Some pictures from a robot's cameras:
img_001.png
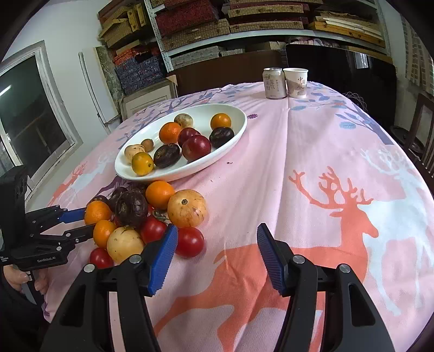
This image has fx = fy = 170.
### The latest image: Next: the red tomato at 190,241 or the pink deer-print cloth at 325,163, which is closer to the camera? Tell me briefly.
The red tomato is closer.

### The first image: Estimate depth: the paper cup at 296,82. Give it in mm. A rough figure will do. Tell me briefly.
It's roughly 353 mm from the lens.

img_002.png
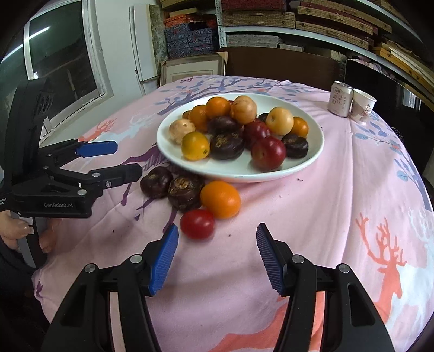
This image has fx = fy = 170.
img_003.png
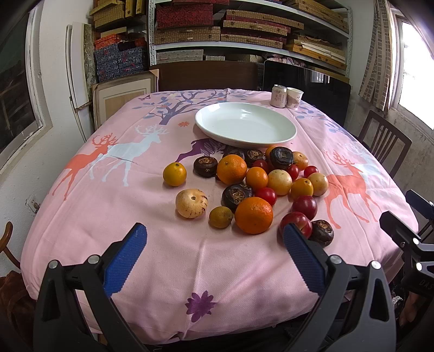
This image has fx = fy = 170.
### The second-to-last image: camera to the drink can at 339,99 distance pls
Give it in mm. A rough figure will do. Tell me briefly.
300 mm from the camera.

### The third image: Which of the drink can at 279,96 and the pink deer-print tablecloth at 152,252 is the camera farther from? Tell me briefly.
The drink can, it's more distant.

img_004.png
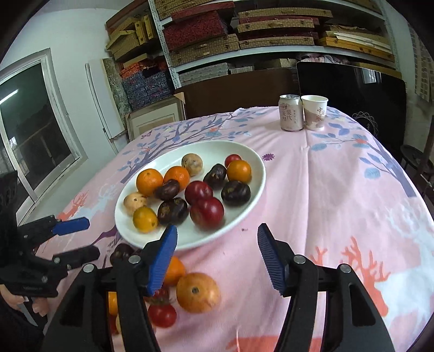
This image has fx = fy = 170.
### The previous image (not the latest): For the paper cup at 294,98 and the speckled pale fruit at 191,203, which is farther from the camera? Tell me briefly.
The farther one is the paper cup.

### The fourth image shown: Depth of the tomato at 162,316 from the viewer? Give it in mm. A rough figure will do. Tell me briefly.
115 mm or so.

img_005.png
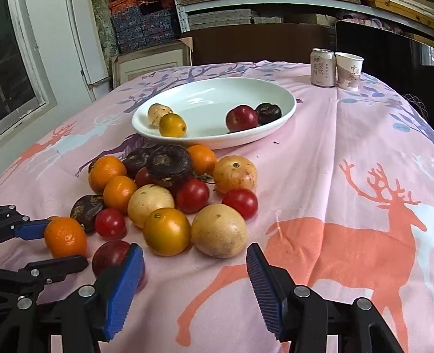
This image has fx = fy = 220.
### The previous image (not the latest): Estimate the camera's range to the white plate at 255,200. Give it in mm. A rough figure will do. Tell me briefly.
About 190 mm from the camera.

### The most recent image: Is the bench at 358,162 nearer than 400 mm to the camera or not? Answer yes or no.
yes

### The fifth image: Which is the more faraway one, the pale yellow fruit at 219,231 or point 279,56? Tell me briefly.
Point 279,56 is deeper.

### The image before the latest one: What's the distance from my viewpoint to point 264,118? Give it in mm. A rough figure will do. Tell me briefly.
489 mm or so.

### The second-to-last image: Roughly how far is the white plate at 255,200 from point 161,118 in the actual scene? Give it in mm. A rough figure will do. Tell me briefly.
Somewhere around 1325 mm.

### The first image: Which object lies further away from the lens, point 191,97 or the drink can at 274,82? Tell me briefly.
Farther: point 191,97

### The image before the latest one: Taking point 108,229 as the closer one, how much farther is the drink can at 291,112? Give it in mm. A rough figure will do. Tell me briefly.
It's 97 mm farther away.

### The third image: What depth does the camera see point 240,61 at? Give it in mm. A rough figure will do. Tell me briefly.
It's 1131 mm away.

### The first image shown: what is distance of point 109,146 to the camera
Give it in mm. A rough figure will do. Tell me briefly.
That's 448 mm.

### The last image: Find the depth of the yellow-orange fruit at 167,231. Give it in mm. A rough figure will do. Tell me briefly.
Close to 153 mm.

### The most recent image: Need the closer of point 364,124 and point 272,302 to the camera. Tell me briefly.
Point 272,302 is the nearer one.

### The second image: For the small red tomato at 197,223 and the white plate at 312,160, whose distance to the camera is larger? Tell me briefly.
My answer is the white plate.

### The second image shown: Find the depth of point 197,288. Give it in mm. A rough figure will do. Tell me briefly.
It's 118 mm away.

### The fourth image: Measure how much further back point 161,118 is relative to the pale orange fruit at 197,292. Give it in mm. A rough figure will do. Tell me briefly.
Point 161,118 sits 1140 mm further back.

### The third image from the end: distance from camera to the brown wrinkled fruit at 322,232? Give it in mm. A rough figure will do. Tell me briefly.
The brown wrinkled fruit at 322,232 sits about 166 mm away.

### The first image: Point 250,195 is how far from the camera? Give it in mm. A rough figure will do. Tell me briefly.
Around 183 mm.

